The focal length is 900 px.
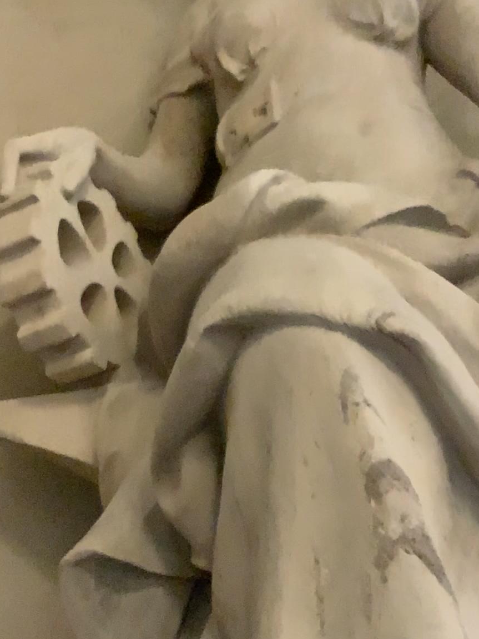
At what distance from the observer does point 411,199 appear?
1.72 meters

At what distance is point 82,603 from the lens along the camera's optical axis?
1.56 metres

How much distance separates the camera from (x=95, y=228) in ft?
6.66

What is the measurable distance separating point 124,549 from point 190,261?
524 mm

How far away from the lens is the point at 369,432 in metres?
1.07

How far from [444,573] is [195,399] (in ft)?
1.58

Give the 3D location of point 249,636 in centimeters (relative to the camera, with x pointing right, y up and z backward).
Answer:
(1, -41, -114)

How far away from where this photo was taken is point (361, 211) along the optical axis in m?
1.63

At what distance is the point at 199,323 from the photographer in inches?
52.0

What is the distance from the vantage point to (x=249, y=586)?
119cm

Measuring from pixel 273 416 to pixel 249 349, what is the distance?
132 millimetres

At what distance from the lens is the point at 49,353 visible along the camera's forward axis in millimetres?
1811

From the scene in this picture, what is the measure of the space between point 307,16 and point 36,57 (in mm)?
899

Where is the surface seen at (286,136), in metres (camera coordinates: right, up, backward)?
(0.11, 0.42, -2.09)

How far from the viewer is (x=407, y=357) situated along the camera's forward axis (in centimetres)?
116

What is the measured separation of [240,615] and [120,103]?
199 cm

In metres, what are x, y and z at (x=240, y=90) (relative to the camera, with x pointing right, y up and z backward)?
(0.00, 0.57, -2.25)
